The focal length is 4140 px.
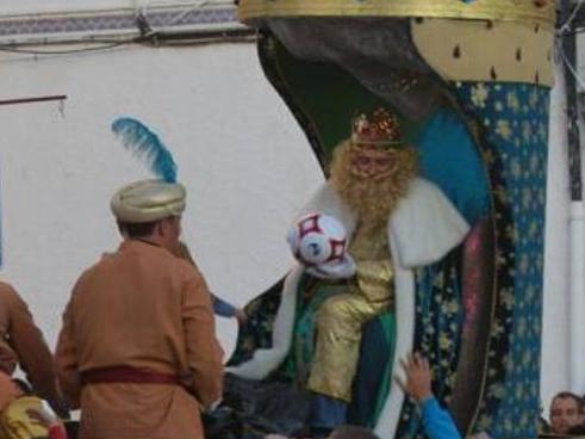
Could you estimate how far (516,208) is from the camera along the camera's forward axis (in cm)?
1726

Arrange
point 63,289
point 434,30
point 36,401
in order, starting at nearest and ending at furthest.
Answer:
point 36,401 → point 434,30 → point 63,289

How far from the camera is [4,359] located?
50.5 ft

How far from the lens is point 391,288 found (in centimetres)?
1718

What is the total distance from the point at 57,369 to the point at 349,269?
2100mm

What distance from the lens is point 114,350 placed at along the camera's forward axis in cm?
1493

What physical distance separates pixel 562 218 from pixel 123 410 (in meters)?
17.9

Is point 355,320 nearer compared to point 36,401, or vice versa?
point 36,401

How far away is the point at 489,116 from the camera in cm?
1708

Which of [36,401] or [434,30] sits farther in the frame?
[434,30]

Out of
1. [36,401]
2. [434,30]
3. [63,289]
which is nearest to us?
[36,401]

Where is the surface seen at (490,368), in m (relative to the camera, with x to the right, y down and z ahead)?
(0.83, 0.63, 17.47)

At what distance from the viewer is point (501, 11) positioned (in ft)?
55.9

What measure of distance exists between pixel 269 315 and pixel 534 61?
1597 mm

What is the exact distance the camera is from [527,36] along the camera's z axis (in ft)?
56.6

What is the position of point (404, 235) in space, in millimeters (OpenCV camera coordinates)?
(464, 67, 17180)

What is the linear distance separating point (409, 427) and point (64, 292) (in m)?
18.4

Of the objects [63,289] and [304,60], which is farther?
[63,289]

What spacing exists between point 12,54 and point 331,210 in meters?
18.0

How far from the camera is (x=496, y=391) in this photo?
57.5ft

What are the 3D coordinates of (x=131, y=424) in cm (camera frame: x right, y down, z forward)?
(-58, 74, 1490)

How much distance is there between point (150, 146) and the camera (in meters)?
17.0

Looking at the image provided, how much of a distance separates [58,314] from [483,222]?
18.5m
